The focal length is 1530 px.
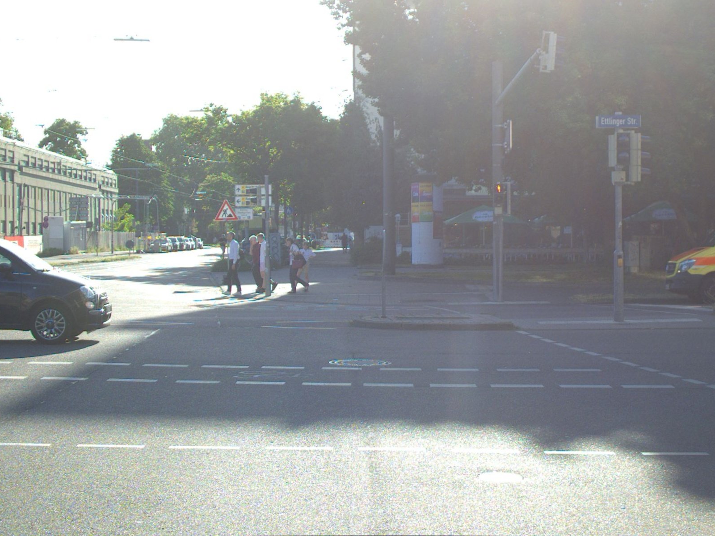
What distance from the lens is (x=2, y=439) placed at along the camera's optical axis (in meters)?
11.7

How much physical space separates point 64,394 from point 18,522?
21.9 feet

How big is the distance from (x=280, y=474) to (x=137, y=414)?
3720 mm

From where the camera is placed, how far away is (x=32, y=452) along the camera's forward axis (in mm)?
11130

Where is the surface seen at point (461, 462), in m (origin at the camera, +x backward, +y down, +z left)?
(-10.97, 1.38, -0.74)

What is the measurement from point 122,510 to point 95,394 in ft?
20.9

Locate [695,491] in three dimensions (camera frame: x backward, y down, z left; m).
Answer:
(-9.91, 1.44, -2.19)

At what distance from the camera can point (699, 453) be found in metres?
11.6

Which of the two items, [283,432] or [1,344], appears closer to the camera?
[283,432]

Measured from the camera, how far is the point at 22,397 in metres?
14.7

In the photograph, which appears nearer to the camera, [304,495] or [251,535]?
[251,535]

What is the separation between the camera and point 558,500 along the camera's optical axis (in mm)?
9497

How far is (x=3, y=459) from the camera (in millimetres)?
10721

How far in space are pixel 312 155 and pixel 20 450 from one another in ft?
213

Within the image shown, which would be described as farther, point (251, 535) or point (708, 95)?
point (708, 95)

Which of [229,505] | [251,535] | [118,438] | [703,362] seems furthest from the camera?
[703,362]

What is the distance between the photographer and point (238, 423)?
1292cm

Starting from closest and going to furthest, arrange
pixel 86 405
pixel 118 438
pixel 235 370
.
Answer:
1. pixel 118 438
2. pixel 86 405
3. pixel 235 370

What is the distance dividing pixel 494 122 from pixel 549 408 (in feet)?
115

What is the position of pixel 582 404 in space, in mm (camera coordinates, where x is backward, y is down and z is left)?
(-14959, 1322, -2200)

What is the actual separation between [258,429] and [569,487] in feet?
11.7

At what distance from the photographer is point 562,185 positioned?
168 ft

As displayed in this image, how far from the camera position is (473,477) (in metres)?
10.3
